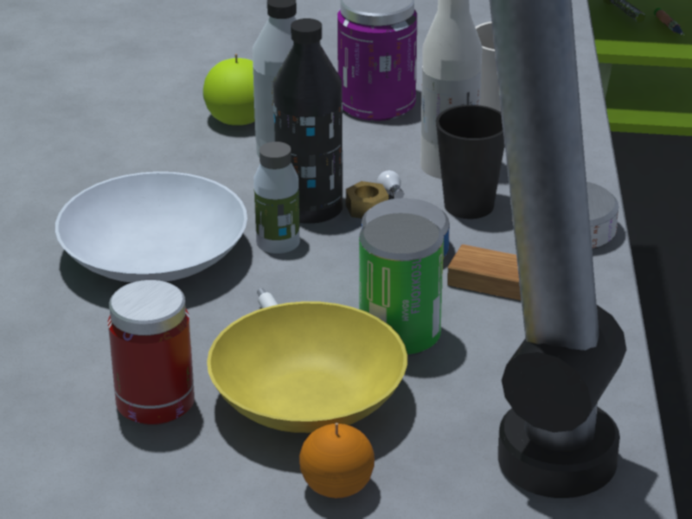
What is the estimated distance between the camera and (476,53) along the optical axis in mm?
1759

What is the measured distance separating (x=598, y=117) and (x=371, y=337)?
519 mm

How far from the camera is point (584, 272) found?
132.9 cm

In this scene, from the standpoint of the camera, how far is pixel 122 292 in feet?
4.804

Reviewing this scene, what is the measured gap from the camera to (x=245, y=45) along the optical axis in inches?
82.22

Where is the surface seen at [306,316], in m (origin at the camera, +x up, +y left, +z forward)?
(-0.050, 0.035, 1.566)

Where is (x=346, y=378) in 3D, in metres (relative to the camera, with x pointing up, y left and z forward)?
(-0.104, 0.000, 1.538)

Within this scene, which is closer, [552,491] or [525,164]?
[525,164]

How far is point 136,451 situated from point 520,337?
36.8cm

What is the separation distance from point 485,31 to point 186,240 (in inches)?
17.50

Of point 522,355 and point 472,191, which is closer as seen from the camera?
point 522,355

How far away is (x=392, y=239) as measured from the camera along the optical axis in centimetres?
153.0

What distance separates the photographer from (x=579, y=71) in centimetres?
202.8

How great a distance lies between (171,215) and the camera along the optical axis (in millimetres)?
1755

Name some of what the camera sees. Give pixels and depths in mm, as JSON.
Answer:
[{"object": "nut", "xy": [364, 197], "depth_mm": 1786}, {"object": "bowl", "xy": [306, 365], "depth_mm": 1553}]

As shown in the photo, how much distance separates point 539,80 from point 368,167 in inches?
24.31

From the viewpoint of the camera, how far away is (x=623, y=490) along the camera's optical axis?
1.418m
